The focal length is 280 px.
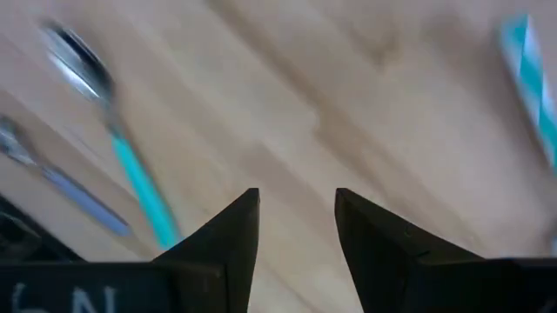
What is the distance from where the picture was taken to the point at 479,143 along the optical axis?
161mm

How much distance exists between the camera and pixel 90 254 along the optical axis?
31.7cm

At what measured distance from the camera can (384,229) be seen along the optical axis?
2.86 inches

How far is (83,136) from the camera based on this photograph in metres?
0.241

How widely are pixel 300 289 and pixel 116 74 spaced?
0.761 feet

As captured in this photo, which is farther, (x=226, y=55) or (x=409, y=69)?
(x=226, y=55)

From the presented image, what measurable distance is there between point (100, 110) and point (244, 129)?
123 mm

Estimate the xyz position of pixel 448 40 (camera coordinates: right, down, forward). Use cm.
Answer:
(8.9, -5.9, 14.4)

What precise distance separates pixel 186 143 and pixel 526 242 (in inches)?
9.49

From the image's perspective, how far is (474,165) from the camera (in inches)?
6.59

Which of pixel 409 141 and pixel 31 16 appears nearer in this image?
pixel 409 141

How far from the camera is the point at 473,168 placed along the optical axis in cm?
16.8

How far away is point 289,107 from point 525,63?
0.122 metres

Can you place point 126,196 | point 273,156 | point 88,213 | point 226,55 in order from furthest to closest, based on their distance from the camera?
point 88,213
point 126,196
point 273,156
point 226,55

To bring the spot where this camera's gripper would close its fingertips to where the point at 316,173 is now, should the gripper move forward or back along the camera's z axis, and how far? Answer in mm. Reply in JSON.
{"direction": "forward", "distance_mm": 89}

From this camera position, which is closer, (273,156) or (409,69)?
(409,69)

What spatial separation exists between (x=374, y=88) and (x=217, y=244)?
0.136 metres

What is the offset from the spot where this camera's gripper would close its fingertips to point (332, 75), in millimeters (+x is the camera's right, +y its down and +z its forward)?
(23, -65, 58)

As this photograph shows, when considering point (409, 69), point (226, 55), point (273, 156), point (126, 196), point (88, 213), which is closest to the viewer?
point (409, 69)

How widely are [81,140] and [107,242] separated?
119mm

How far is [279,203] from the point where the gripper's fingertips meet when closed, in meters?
0.111

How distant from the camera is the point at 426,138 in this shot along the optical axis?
0.168m

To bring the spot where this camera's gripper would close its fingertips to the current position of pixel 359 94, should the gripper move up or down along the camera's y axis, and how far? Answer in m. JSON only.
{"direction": "up", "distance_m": 0.054}

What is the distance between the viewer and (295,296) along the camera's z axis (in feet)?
0.848

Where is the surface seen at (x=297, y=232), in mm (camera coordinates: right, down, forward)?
(17, 62, 225)

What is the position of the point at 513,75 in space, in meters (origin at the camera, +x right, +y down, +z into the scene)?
(0.122, -0.041, 0.143)

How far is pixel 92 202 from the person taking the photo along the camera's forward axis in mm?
270
